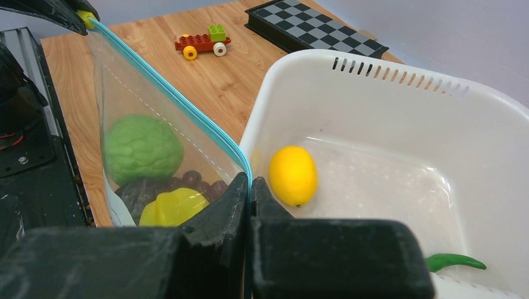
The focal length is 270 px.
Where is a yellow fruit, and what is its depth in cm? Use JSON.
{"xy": [292, 174], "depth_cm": 34.6}
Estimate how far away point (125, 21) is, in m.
0.664
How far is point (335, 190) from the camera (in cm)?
40.2
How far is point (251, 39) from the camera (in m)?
0.643
